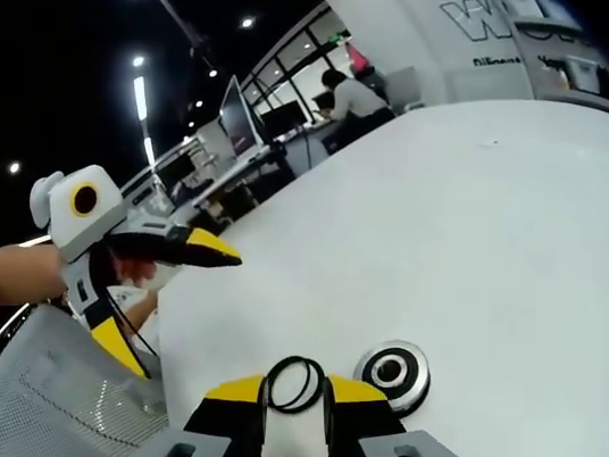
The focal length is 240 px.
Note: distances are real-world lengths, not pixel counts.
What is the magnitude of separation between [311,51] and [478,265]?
12.833 feet

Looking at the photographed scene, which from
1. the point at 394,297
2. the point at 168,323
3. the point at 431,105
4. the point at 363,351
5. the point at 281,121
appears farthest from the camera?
the point at 281,121

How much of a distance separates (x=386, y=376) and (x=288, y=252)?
22.7cm

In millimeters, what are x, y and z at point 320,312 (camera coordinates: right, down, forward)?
(14, 71, 196)

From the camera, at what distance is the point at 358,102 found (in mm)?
1772

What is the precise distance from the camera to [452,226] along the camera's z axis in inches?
8.02

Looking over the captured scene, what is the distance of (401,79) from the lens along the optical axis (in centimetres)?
178.1

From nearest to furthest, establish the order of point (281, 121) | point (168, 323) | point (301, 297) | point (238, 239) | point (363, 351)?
point (363, 351) < point (301, 297) < point (168, 323) < point (238, 239) < point (281, 121)

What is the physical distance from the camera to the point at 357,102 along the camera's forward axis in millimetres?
1773

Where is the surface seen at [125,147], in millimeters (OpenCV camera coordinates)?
(-3130, -1570, 3248)

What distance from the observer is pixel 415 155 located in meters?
0.411

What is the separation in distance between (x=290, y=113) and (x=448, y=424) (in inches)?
107.86

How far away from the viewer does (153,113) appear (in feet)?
10.001

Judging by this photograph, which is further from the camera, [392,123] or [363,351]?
[392,123]

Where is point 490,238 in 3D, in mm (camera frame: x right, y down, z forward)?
(163, 3, 165)

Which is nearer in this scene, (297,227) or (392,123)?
(297,227)

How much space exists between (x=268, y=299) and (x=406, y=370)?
0.173 metres

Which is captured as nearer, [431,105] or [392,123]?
[392,123]

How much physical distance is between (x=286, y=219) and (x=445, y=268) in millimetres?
298

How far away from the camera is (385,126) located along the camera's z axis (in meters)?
0.779

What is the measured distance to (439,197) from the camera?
0.256 meters

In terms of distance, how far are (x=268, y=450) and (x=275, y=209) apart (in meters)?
0.451

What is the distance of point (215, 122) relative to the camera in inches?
182.87
